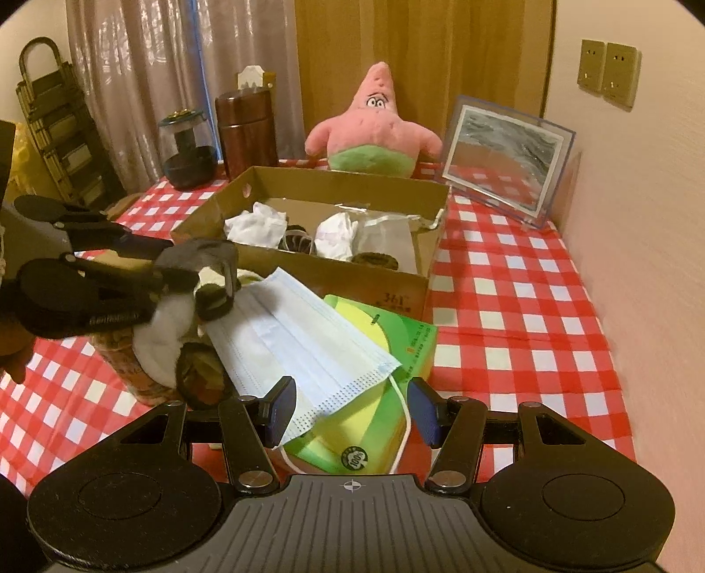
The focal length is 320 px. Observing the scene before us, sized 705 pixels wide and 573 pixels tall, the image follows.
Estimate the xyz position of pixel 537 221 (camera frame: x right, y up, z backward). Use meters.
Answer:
(0.291, 0.131, -0.449)

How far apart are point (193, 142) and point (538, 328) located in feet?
2.30

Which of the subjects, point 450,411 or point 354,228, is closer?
point 450,411

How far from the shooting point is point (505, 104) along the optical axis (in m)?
0.51

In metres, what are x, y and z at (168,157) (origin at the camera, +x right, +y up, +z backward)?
(-0.392, 0.315, -0.570)

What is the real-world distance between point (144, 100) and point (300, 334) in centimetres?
197.0

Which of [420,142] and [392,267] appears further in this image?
[420,142]

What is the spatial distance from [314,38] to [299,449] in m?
0.68

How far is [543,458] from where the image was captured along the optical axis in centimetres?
5.8

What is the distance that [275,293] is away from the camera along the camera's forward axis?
0.27 m

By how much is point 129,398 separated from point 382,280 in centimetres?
29.5

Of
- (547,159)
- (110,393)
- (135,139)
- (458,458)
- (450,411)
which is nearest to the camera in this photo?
(458,458)

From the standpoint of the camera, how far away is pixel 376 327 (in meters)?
0.23

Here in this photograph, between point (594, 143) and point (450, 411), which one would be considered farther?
point (594, 143)

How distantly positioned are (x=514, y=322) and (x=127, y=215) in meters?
0.72

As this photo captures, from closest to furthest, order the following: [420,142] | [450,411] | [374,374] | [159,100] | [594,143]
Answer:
[450,411] < [374,374] < [594,143] < [420,142] < [159,100]

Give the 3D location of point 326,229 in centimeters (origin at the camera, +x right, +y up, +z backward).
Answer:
(-3.4, 9.9, -42.2)

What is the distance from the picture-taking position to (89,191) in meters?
1.62

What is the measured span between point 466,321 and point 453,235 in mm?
164

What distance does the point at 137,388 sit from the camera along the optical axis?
259 millimetres

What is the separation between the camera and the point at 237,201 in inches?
19.40

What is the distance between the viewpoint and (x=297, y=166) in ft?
2.15

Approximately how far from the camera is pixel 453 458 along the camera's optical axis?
0.209 feet
